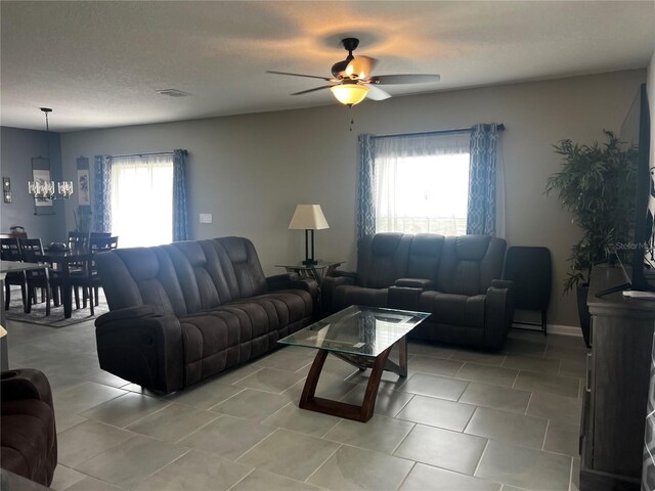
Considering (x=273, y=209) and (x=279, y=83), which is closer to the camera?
(x=279, y=83)

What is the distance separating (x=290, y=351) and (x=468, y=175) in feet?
8.81

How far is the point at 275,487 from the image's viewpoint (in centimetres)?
224

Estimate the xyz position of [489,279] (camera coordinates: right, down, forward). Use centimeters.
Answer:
(162, 34, 469)

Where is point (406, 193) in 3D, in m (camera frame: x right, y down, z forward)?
(0.92, -0.60, 5.47)

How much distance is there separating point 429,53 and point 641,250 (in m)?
2.41

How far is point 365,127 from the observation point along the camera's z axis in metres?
5.68

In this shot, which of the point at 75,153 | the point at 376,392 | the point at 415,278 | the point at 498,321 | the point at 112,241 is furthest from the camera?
the point at 75,153

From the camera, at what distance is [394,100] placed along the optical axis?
18.0ft

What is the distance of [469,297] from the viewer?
442 cm

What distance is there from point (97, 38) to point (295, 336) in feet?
8.61

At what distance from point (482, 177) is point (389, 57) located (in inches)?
67.9

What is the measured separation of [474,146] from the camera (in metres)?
5.02

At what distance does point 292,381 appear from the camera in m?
3.61

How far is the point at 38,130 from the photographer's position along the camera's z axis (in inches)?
312

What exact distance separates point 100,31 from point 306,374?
2.96 m

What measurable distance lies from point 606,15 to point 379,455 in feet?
10.3

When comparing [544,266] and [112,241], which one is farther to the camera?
[112,241]

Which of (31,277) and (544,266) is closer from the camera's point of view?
(544,266)

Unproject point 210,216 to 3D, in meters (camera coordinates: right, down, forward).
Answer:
(-1.72, -0.43, 6.88)

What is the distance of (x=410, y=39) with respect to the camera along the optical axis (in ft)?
11.7

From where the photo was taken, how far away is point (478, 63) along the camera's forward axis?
4191 millimetres

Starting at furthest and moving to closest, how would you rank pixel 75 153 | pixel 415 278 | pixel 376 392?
pixel 75 153
pixel 415 278
pixel 376 392
